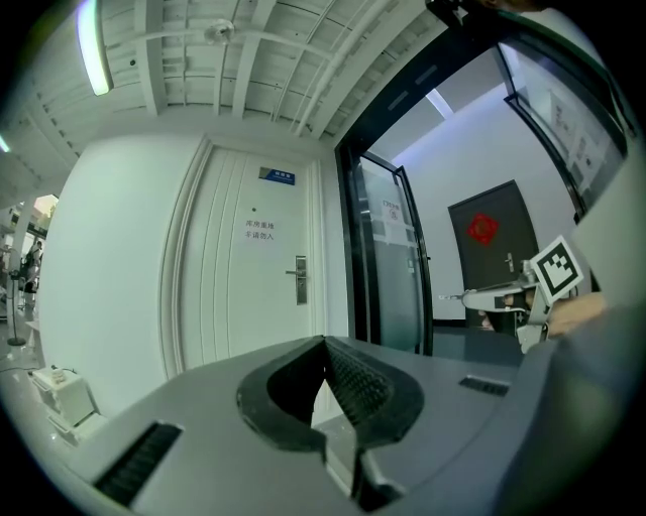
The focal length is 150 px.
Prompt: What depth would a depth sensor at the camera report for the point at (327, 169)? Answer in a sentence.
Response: The z-distance from the camera to the point at (327, 169) is 155.9 centimeters.

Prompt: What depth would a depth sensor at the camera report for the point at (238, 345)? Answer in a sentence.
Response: The z-distance from the camera to the point at (238, 345) is 73.2 centimeters.

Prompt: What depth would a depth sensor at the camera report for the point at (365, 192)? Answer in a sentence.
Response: The z-distance from the camera to the point at (365, 192) is 147.2 centimeters.

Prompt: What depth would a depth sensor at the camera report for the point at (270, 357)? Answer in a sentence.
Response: The z-distance from the camera to the point at (270, 357) is 7.4 centimeters.

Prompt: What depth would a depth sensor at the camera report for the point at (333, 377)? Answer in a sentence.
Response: The z-distance from the camera to the point at (333, 377) is 8.7 centimeters.

